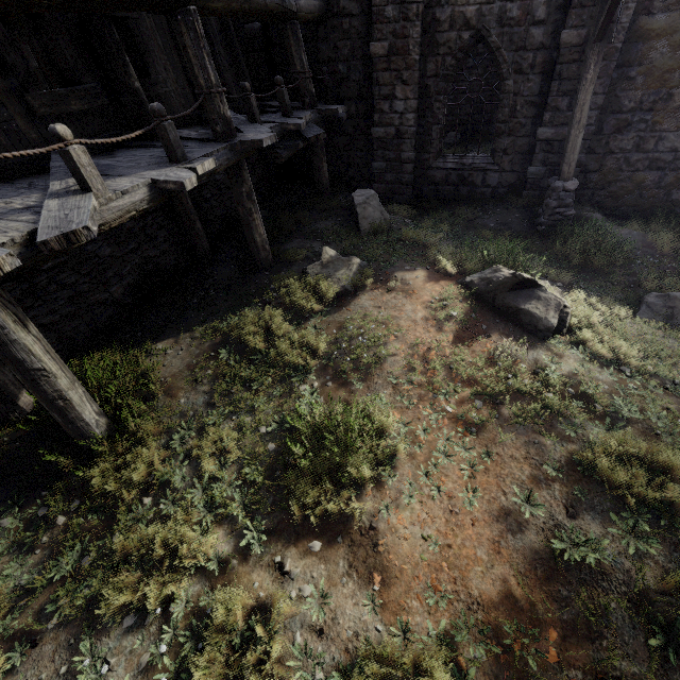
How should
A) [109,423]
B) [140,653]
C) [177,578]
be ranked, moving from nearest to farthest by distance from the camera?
[140,653] → [177,578] → [109,423]

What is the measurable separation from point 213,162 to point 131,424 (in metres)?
4.06

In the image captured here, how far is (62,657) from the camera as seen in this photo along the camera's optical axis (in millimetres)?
3188

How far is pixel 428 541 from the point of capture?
11.4ft

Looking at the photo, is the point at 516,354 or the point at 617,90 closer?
the point at 516,354

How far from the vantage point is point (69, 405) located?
13.4 feet

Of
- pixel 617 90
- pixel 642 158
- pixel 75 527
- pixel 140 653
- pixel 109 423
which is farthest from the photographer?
pixel 642 158

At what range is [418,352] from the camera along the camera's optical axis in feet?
17.4

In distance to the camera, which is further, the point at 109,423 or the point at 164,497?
the point at 109,423

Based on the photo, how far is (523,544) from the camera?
335 centimetres

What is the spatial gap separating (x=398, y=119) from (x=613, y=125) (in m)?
5.73

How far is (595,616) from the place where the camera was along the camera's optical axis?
113 inches

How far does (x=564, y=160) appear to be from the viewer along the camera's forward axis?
8.30m

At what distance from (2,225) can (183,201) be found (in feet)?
14.6

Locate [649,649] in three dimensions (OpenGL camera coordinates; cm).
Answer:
(245, -245, -269)

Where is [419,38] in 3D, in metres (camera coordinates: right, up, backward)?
(2.08, 7.93, -8.95)

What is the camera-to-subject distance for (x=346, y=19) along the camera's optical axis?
9438 millimetres

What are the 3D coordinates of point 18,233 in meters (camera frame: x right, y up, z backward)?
(-3.27, 1.09, -3.46)

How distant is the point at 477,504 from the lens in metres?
3.67

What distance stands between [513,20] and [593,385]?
9494 mm

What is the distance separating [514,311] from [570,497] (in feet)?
9.48

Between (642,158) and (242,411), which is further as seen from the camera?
(642,158)

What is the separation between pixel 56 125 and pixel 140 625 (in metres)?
5.27
